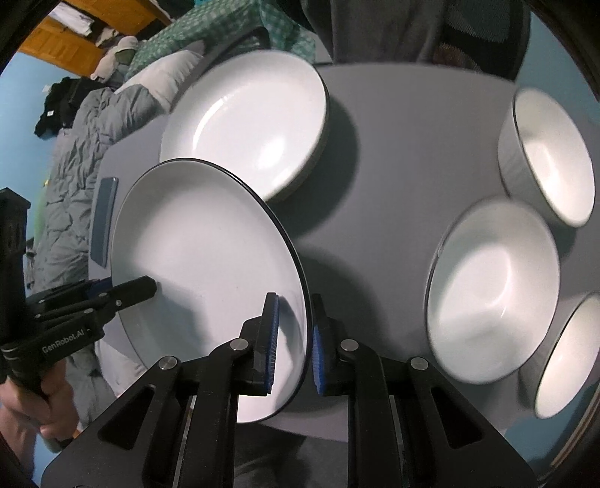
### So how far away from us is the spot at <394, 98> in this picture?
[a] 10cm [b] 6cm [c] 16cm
c

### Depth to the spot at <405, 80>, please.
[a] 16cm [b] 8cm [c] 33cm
a

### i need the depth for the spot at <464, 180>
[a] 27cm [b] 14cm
b

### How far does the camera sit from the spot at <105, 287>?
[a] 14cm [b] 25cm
a

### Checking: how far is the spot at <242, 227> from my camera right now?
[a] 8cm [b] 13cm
b

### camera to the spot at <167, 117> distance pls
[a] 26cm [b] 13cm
a

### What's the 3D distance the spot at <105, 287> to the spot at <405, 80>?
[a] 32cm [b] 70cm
a

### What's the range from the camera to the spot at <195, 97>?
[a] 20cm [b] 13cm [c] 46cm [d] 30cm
a

